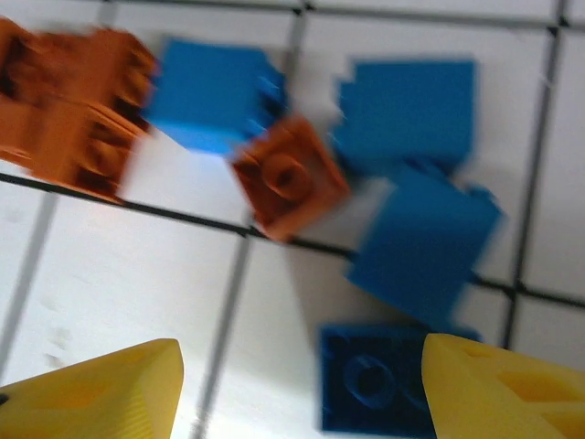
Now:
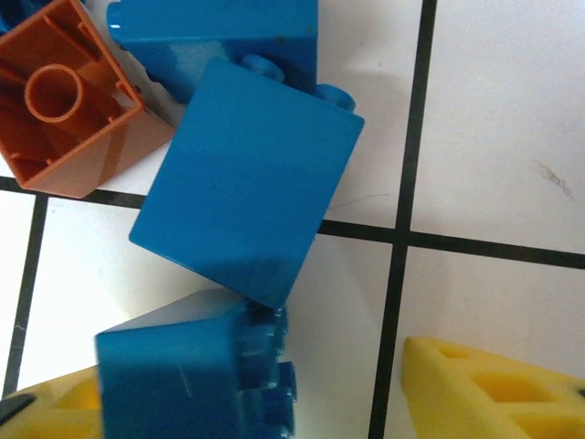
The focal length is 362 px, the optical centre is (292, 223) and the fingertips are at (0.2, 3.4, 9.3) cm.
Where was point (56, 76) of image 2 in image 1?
[286, 165]
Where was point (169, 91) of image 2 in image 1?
[349, 173]
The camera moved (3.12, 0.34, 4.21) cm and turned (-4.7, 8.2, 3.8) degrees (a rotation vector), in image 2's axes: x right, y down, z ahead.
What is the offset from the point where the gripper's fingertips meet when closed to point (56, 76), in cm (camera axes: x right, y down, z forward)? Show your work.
Match in image 1: (286, 165)
Lens distortion: small
Corrected for the turn = (286, 165) rotated by (4.7, -8.2, -3.8) degrees = (228, 135)
Parallax in x = 228 - 56 = 172 px
Pixels from centre = 228 - 292 = -64 px
Depth = (focal length * move right - pixels from centre * move ahead) / parallax = (362 * 3.12 - (-64) * 4.21) / 172 = (1129.44 - (-269.44)) / 172 = 1398.88 / 172 = 8.1 cm
Right of the camera = (x - centre x) * depth / focal length = (56 - 292) * 8.1 / 362 = -5.3 cm
Down from the camera = (y - centre y) * depth / focal length = (76 - 223) * 8.1 / 362 = -3.3 cm
From the fingertips = (right, down, depth) - fingertips = (-5.3, -3.3, 8.1) - (0.2, 3.4, 9.3) = (-5.5, -6.7, -1.2) cm
Between the fingers? no
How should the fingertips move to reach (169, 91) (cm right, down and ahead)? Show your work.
Match in image 1: (349, 173)
Lens distortion: small
Corrected for the turn = (349, 173) rotated by (4.7, -8.2, -3.8) degrees = (293, 141)
Parallax in x = 293 - 169 = 124 px
Pixels from centre = 293 - 292 = 1 px
Depth = (focal length * move right - pixels from centre * move ahead) / parallax = (362 * 3.12 - 1 * 4.21) / 124 = (1129.44 - 4.21) / 124 = 1125.23 / 124 = 9.1 cm
Right of the camera = (x - centre x) * depth / focal length = (169 - 292) * 9.1 / 362 = -3.1 cm
Down from the camera = (y - centre y) * depth / focal length = (91 - 223) * 9.1 / 362 = -3.3 cm
From the fingertips = (right, down, depth) - fingertips = (-3.1, -3.3, 9.1) - (0.2, 3.4, 9.3) = (-3.3, -6.7, -0.2) cm
Between the fingers? no
